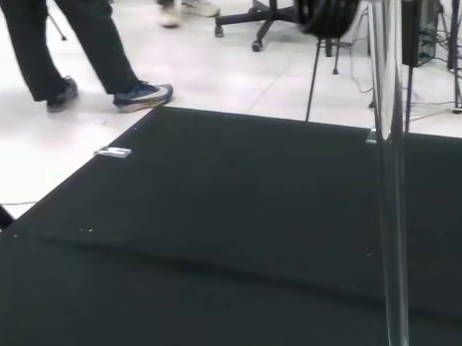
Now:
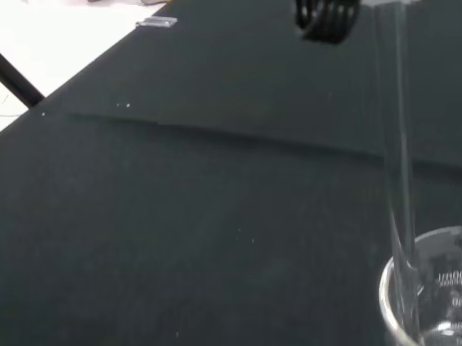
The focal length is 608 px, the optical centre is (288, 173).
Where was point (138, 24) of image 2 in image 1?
[95, 153]
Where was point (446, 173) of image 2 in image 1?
[348, 297]
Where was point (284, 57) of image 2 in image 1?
[223, 191]
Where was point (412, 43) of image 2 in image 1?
[325, 184]
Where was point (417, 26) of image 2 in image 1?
[330, 169]
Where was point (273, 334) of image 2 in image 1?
out of view
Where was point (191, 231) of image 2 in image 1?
[147, 345]
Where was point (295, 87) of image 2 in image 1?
[232, 218]
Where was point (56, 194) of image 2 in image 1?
[31, 311]
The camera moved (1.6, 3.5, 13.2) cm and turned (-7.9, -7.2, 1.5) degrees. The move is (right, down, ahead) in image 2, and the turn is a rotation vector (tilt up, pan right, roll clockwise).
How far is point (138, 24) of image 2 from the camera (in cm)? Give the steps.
In image 1: (95, 153)
Lens distortion: small
With the camera's turn undone = (95, 153) rotated by (7.9, 7.2, -1.5) degrees = (173, 74)
Disparity in y = 74 − 24 = 50 px
Pixels from centre = 74 − 173 = -99 px
Depth = (focal length × move down − pixels from centre × move ahead) ÷ disparity = (608 × 3.5 − (-99) × 13.2) ÷ 50 = (2128 − (-1306.8)) ÷ 50 = 3434.8 ÷ 50 = 68.7 cm
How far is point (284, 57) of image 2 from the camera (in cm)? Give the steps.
In image 1: (223, 191)
Lens distortion: small
With the camera's turn undone = (223, 191) rotated by (7.9, 7.2, -1.5) degrees = (299, 108)
Disparity in y = 108 − 57 = 51 px
Pixels from centre = 108 − 173 = -65 px
Depth = (focal length × move down − pixels from centre × move ahead) ÷ disparity = (608 × 3.5 − (-65) × 13.2) ÷ 51 = (2128 − (-858)) ÷ 51 = 2986 ÷ 51 = 58.5 cm
